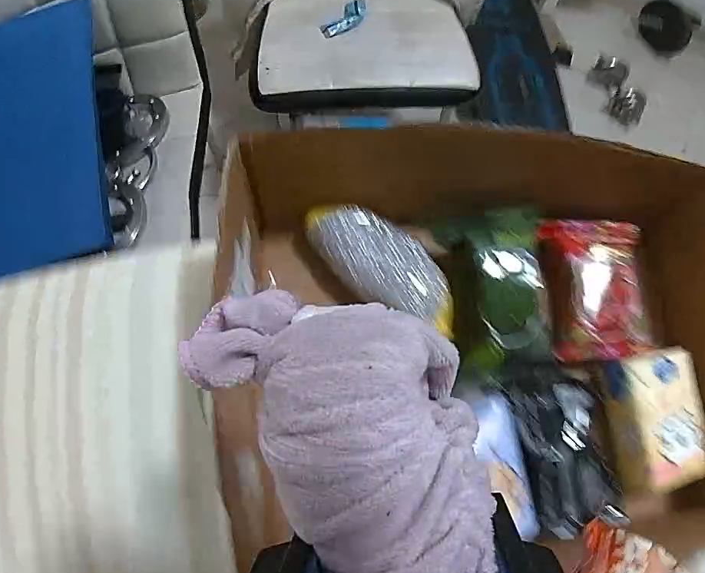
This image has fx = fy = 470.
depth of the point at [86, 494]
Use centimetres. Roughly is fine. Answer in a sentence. The range from the camera to the point at [86, 494] is 30 cm.
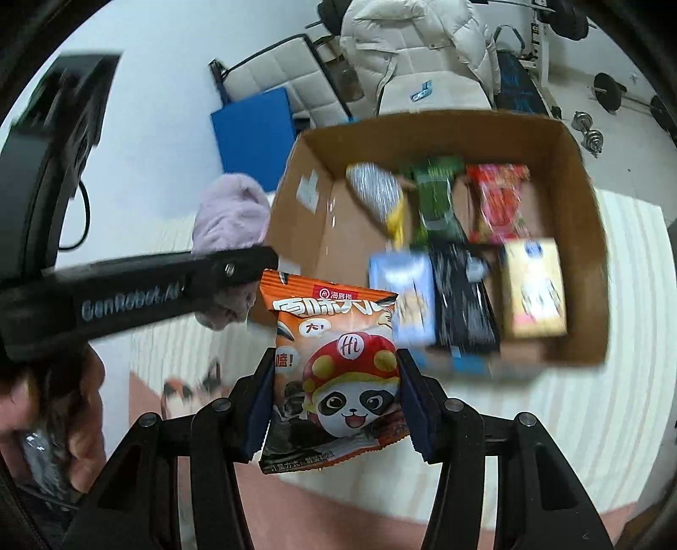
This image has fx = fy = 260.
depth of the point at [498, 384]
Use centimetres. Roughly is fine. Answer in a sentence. The range from the camera to the point at [498, 384] is 22 cm.
